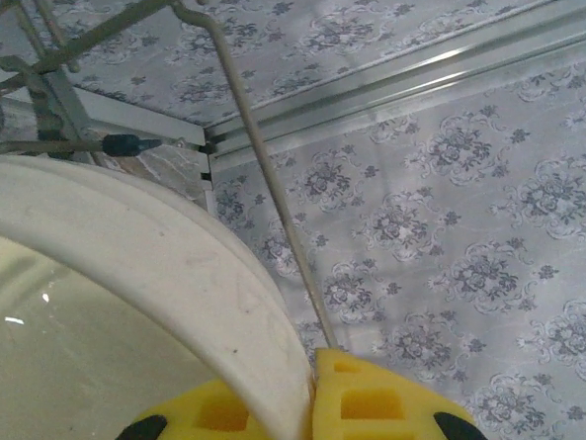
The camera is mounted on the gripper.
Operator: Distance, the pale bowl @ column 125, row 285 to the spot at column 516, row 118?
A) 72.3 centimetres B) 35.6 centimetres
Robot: B
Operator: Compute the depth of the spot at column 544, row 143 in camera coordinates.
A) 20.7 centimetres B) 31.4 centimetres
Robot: B
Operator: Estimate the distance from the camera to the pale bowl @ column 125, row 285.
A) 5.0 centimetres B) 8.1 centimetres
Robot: A
